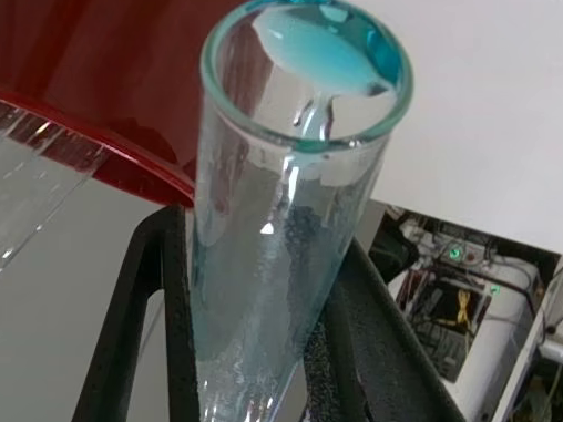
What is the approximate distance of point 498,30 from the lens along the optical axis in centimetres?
24.1

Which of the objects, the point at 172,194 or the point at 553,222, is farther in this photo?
the point at 553,222

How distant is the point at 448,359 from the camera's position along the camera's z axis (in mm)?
2797

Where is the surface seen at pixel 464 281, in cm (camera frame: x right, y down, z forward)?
(68.1, 27.2, 281.2)

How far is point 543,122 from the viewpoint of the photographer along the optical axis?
11.51 inches

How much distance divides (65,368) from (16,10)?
391 millimetres

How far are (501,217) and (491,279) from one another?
244.4 cm

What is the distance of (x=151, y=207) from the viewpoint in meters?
0.556

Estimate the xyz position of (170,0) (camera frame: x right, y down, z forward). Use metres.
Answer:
(-0.028, -0.051, 0.176)

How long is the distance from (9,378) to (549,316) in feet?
8.265

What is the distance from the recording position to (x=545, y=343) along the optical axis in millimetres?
2699

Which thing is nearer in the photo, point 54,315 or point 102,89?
point 102,89

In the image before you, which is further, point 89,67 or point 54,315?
point 54,315

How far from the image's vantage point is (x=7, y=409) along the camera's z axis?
471 mm

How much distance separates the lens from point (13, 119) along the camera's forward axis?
0.211 metres

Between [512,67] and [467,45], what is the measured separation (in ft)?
0.056

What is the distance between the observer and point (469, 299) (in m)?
2.797

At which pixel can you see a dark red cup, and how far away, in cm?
[123, 6], 17.2 cm
